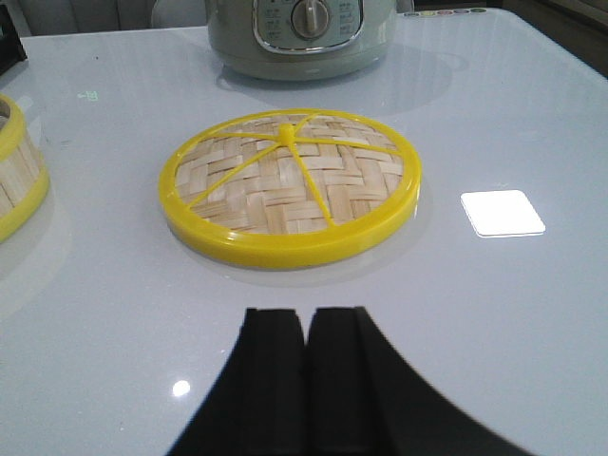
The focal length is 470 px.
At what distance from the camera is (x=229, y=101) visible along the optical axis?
56.0 cm

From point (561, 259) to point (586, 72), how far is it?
0.362 meters

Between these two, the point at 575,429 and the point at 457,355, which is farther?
the point at 457,355

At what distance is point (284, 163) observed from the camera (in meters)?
0.372

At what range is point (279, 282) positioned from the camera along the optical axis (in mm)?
322

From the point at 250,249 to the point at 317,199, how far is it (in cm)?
6.3

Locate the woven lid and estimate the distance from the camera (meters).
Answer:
(290,185), 0.355 meters

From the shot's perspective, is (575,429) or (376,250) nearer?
(575,429)

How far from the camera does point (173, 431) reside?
0.241 m

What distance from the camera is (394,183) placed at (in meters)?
0.366

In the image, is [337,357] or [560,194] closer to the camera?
[337,357]

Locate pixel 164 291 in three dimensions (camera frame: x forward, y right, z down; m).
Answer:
(0.319, -0.092, 0.050)

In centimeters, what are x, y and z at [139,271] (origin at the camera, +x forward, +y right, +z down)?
(33.6, -11.6, 3.9)

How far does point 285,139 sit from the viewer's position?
0.389 meters

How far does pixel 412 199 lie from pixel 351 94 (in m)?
0.239

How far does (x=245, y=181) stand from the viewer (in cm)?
36.3

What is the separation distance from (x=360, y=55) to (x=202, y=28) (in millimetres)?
361

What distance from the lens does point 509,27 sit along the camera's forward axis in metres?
0.724
